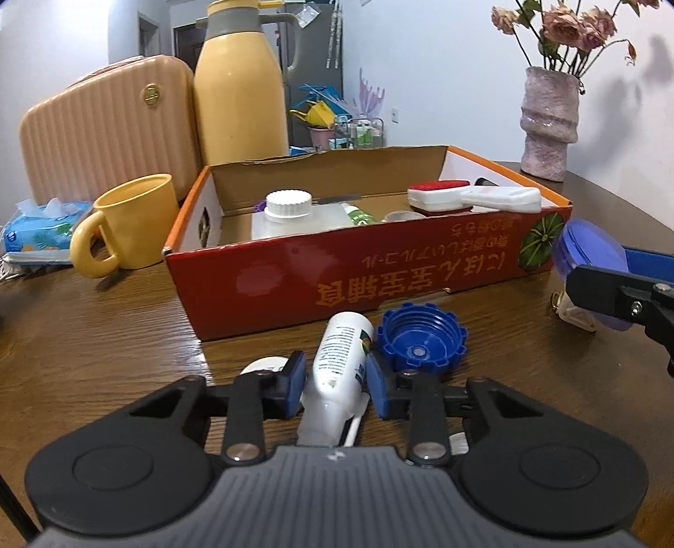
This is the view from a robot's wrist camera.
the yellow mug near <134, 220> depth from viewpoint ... 262 millimetres.
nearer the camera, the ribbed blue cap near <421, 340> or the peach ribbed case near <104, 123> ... The ribbed blue cap.
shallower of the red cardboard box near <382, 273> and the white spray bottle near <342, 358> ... The white spray bottle.
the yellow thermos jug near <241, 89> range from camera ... 369 millimetres.
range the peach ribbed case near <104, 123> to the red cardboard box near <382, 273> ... 428 millimetres.
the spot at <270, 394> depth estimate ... 98 millimetres.
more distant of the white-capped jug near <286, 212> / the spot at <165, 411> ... The white-capped jug near <286, 212>.
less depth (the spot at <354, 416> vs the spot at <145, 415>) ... The spot at <145, 415>.
